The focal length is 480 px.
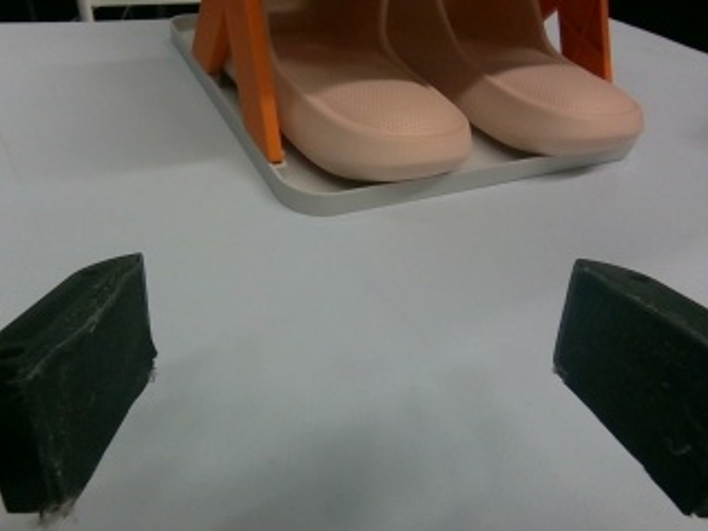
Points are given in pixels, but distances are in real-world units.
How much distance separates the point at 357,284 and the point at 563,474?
94mm

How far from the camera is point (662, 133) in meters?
0.355

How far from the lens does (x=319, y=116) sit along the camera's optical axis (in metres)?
0.225

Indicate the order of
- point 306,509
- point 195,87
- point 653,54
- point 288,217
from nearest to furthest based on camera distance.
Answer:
point 306,509 → point 288,217 → point 195,87 → point 653,54

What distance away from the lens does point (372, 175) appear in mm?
224

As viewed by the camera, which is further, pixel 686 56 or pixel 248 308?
pixel 686 56

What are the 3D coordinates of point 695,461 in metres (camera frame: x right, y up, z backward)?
(0.050, -0.029, -0.075)

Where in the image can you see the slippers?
(443,94)

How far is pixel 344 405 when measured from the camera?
6.00 inches

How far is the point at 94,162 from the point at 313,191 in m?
0.109

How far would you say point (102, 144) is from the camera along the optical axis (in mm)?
238

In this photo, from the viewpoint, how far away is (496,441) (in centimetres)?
15.3

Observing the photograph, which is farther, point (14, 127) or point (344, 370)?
point (14, 127)

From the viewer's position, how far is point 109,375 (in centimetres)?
7.6

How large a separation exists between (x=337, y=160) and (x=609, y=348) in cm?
15.7

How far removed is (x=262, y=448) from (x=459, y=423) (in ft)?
0.205

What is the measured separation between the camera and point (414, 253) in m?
0.214

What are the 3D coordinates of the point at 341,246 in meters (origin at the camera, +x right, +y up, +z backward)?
(-0.006, 0.008, -0.209)
